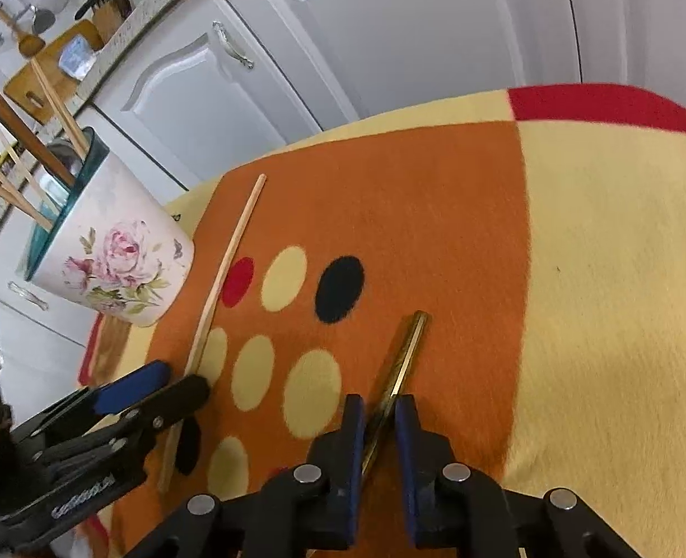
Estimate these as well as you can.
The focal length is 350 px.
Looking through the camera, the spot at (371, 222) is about 19 centimetres away.
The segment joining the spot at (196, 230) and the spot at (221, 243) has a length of 6 centimetres.
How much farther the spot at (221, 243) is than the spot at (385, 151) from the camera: 4 centimetres.
